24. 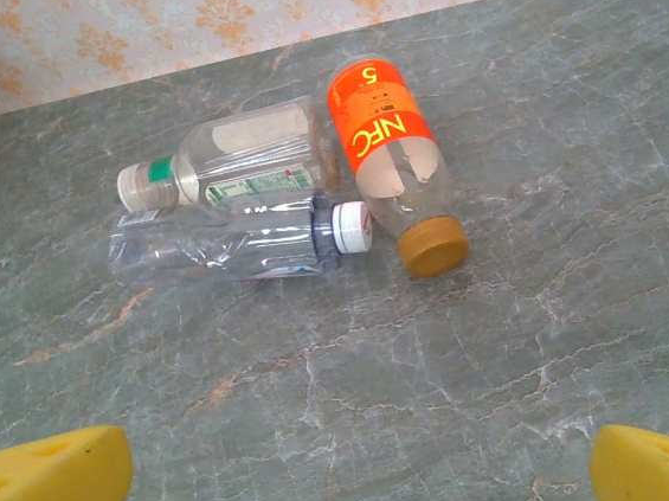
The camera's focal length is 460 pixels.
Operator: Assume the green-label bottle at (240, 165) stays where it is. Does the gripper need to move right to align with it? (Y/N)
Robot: N
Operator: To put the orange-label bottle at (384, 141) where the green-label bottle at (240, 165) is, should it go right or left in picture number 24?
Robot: Left
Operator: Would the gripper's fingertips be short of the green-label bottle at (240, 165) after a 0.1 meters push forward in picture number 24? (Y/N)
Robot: Y
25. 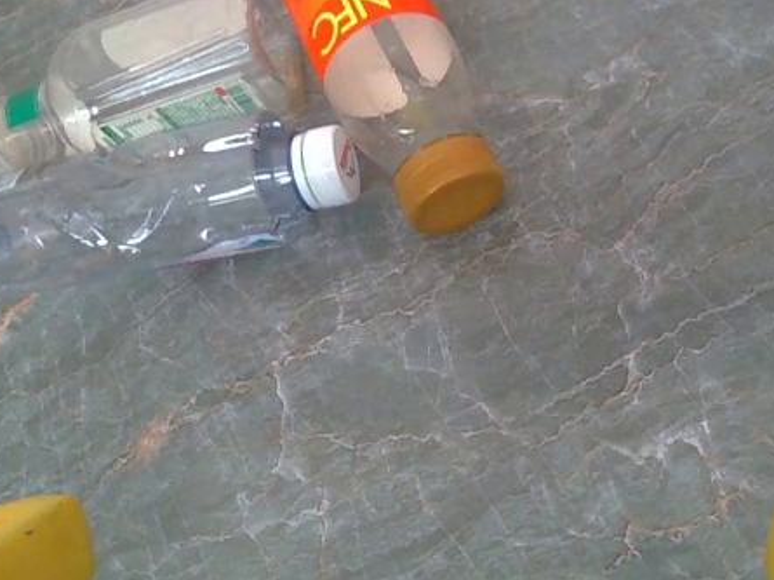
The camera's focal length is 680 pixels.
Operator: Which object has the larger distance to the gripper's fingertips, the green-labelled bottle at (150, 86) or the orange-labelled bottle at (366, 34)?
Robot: The green-labelled bottle
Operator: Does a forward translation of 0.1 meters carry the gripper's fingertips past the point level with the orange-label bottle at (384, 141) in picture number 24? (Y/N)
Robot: N
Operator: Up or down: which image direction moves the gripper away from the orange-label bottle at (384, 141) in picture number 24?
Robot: Down
